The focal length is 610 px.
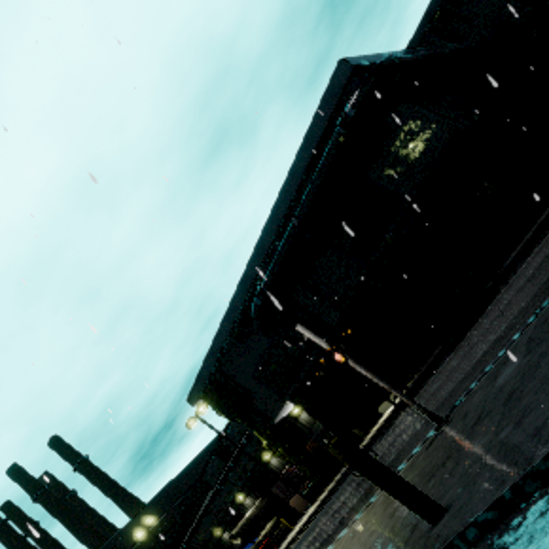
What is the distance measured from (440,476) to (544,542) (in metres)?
3.54

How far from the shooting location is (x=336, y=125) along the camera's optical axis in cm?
3107

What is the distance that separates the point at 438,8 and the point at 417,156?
31.0 m

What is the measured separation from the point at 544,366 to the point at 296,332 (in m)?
29.0

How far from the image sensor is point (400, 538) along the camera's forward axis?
6.58 metres

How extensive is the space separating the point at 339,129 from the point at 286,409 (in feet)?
59.6

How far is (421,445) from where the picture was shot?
10409 mm

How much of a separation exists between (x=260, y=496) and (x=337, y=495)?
90.1 feet

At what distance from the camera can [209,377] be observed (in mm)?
37934

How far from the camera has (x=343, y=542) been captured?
35.6ft

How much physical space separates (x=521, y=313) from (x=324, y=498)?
21610 millimetres

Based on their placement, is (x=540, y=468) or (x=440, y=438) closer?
(x=540, y=468)

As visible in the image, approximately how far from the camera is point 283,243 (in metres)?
32.1

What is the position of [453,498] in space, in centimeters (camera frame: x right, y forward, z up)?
(166, 573, -216)

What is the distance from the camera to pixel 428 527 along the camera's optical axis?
578 centimetres

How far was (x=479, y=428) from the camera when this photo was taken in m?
7.00

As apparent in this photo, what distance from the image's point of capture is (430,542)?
531 centimetres

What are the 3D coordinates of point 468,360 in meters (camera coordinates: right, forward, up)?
(4.88, 16.37, -2.39)

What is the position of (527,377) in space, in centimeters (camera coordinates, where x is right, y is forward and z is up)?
(259, 670, -115)
